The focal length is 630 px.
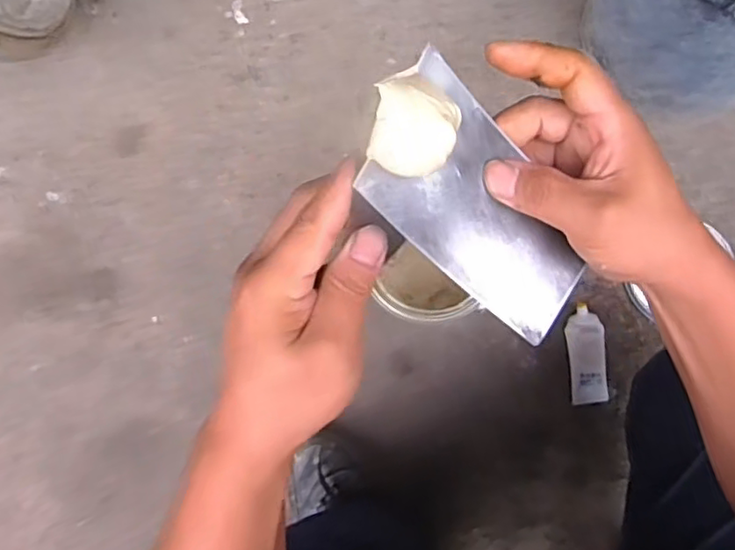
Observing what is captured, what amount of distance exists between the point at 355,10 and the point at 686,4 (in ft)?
1.571

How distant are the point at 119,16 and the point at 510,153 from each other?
2.865 feet

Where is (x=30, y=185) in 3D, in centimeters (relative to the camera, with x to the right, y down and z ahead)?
(-45.9, -13.3, 95.9)

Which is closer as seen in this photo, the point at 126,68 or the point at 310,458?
the point at 310,458

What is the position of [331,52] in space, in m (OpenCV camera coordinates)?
(-0.048, -0.321, 0.886)

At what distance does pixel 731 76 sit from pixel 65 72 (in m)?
0.923

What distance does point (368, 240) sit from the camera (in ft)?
0.973

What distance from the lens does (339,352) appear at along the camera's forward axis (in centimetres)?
28.3

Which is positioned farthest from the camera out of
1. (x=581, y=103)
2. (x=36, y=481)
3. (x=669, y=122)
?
(x=36, y=481)

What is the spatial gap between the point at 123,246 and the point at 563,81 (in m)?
0.783

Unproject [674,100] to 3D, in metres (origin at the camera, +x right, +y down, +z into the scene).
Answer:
(0.400, -0.227, 0.745)

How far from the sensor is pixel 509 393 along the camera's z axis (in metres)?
0.818

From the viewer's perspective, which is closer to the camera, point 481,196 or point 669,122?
point 481,196

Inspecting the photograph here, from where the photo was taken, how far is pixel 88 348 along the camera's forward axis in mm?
932

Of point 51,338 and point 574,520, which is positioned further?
point 51,338

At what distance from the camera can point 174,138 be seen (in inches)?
36.05

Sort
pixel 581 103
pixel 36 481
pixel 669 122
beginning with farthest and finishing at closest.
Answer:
pixel 36 481
pixel 669 122
pixel 581 103

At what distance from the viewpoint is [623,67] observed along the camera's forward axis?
73.7cm

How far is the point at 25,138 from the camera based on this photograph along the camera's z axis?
971 millimetres

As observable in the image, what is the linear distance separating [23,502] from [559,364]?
0.700 metres

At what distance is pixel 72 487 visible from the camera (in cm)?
91.0

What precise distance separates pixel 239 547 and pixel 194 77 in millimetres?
764

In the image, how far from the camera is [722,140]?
80.4 centimetres
